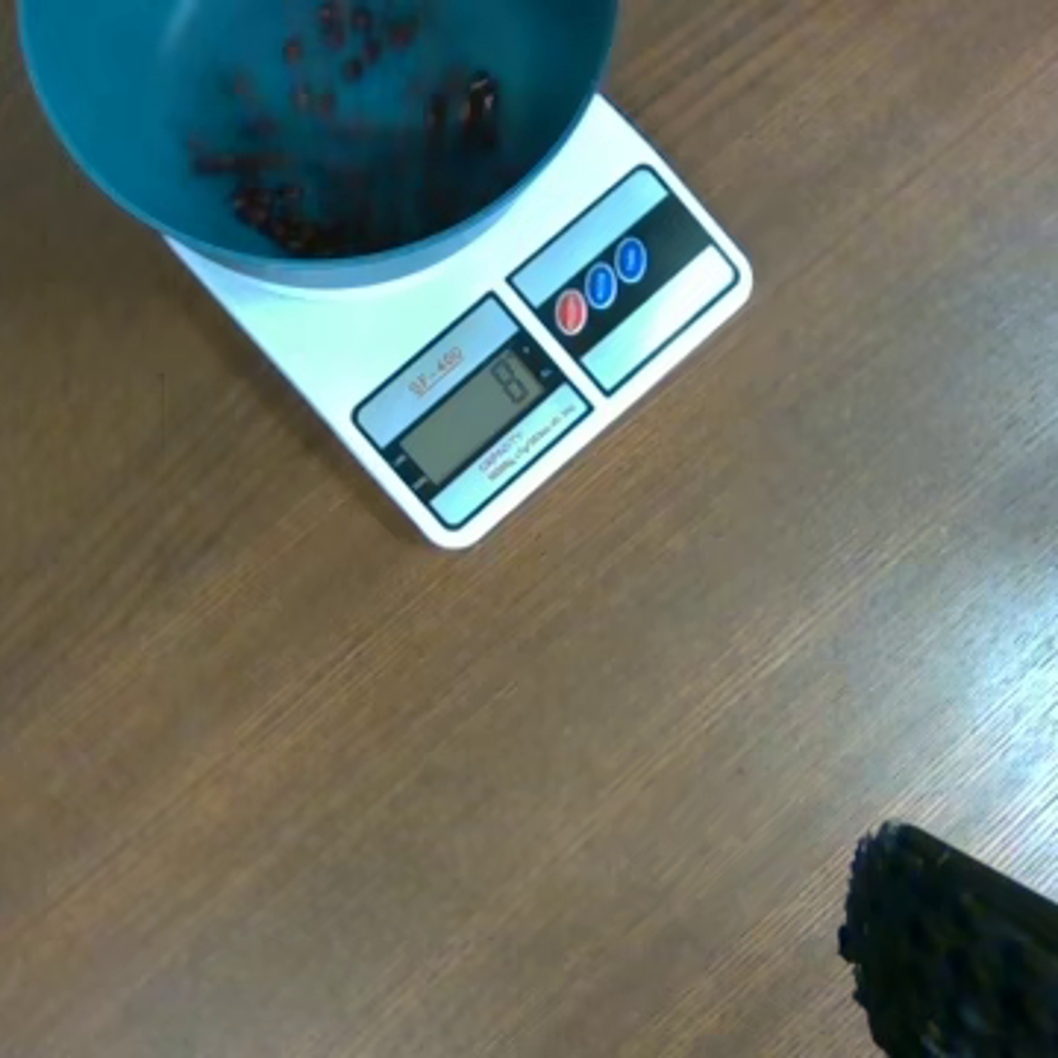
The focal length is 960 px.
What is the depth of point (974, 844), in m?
0.334
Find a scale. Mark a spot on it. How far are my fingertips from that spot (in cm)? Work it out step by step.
Where the fingertips would meet: at (415, 868), depth ≈ 9.5 cm
Scale: at (471, 365), depth ≈ 33.5 cm
Ahead = object depth − fingertip depth = 33.5 − 9.5 = 24.0 cm
Right of the fingertips ≈ 1.7 cm
Down from the fingertips ≈ -9.1 cm
Straight-line distance = √(ahead² + right² + down²) = √(24.0² + 1.7² + (-9.1)²) = 25.7 cm
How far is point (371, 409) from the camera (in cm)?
33.2
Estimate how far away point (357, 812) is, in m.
0.337
